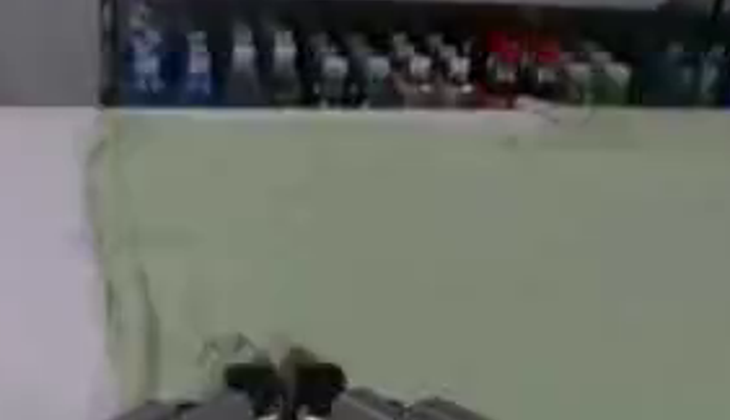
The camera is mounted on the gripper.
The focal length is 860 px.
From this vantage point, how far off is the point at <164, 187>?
~19 inches

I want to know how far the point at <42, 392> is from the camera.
~12 inches

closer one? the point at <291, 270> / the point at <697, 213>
the point at <291, 270>

